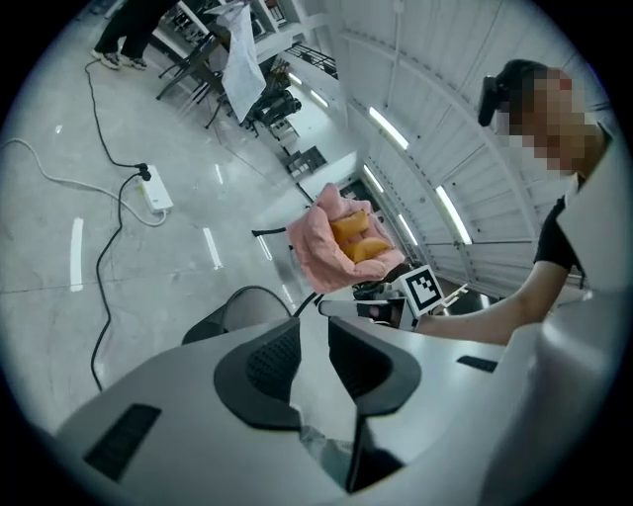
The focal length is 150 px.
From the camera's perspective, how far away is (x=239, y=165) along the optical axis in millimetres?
1298

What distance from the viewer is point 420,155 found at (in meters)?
2.55

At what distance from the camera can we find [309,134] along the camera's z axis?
4472 mm

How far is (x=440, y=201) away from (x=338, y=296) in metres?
3.18

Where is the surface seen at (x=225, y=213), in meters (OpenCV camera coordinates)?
(-0.505, -0.190, 0.759)

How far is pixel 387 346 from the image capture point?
5.8 centimetres

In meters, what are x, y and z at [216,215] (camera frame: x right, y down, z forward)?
(-0.511, -0.165, 0.686)

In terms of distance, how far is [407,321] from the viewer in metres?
0.17

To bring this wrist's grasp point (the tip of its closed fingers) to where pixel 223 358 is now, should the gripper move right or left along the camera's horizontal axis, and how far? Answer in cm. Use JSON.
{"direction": "left", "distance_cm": 4.7}

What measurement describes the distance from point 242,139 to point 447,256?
5.59 meters

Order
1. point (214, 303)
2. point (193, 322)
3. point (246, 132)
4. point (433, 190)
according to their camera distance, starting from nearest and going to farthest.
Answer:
point (193, 322), point (214, 303), point (246, 132), point (433, 190)

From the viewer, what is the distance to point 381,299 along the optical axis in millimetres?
221

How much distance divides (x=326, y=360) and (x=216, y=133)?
218.3cm

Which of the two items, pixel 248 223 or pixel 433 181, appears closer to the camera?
pixel 248 223

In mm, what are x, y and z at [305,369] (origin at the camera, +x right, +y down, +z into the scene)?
(-50, 649, 664)

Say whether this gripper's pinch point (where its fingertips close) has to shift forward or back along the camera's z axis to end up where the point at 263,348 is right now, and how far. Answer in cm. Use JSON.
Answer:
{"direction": "back", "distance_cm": 4.6}

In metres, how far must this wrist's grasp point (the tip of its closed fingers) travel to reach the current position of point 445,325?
0.24

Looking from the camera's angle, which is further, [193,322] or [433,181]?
[433,181]

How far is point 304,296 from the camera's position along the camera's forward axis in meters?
1.12

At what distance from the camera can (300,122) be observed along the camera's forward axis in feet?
14.41

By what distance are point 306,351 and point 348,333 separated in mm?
881

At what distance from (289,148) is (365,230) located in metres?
4.93

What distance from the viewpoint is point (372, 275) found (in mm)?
646

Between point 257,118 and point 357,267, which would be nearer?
point 357,267

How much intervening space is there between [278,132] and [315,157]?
167.4 centimetres

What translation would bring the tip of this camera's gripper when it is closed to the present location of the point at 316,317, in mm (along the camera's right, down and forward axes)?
(4, 497, 990)

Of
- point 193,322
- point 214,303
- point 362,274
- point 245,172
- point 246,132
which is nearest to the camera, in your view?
point 193,322
